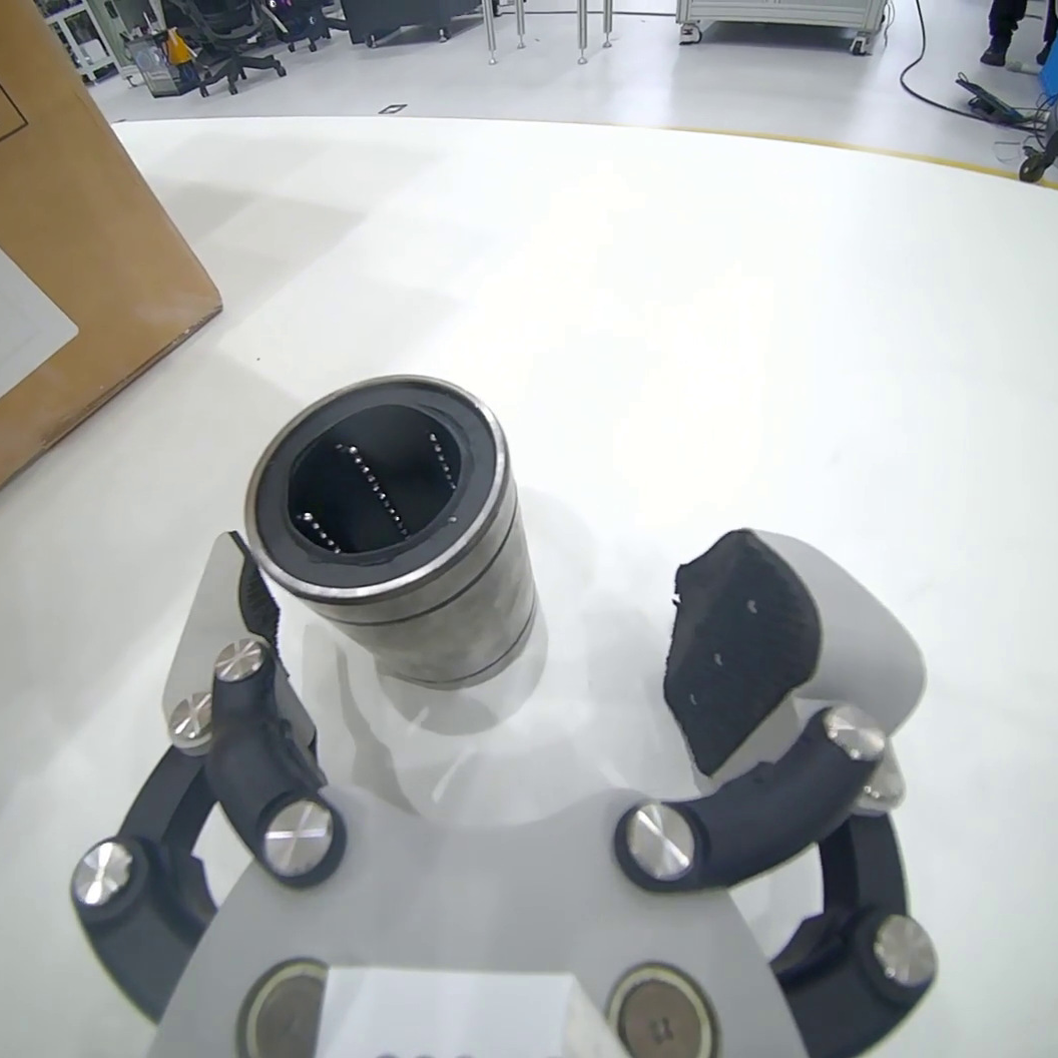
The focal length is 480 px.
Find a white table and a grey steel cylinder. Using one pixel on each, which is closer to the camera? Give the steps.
White table: pixel (678, 349), depth ≈ 19.1 cm
Grey steel cylinder: pixel (436, 600), depth ≈ 9.2 cm
Compare the depths: 9.2 < 19.1
Closer to the camera: grey steel cylinder
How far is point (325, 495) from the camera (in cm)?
10.7
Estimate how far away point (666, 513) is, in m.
0.155
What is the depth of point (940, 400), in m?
0.157
